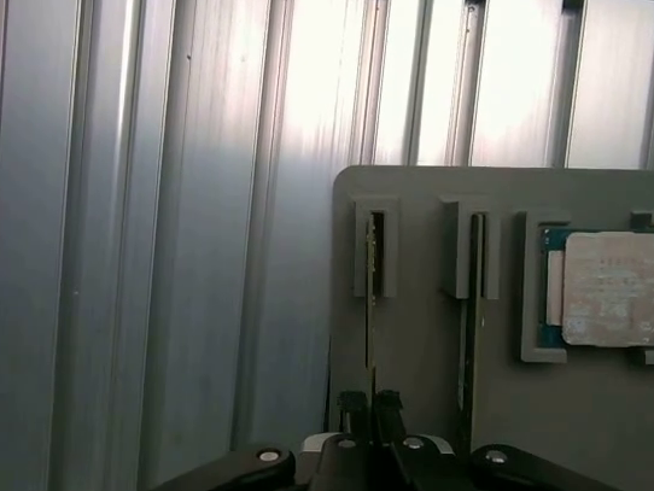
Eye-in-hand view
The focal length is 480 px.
**What's the difference between how far pixel x=381, y=386 is and how far pixel x=332, y=480 is from the camera in meters?**
From the viewpoint, pixel x=381, y=386 is farther than pixel x=332, y=480 by approximately 0.10 m.

**What is the distance between the camera and pixel x=235, y=299 in meters?**
The distance from the camera to pixel x=235, y=299 is 0.20 m.

**quick q: pixel x=76, y=309 under 0.3 m from the cam? Write 1 for yes and 0 for no.**
1

**What depth does the camera see pixel x=552, y=121 at in meters?**
From where the picture was taken, pixel x=552, y=121 is about 0.19 m away.

**How far is pixel x=582, y=367 from where the picture was taken in meters?**
Pixel x=582, y=367 has a depth from the camera of 0.19 m.

**distance camera pixel x=421, y=380
Report lengths in meters.**
Relative to the camera, pixel x=421, y=380 sits at a depth of 0.19 m.

